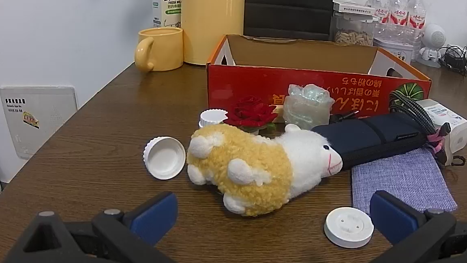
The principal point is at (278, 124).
Query: Estimate where the plush sheep is relative to the camera in 3D, returning x, y, z in centimeters with axes x forward, y right, z up.
Result: 21.7, -1.1, -3.9
Query: Give the yellow mug's coordinates in the camera frame, in centimeters, with axes x forward, y right, z up.
Result: 55.6, -22.5, 13.6
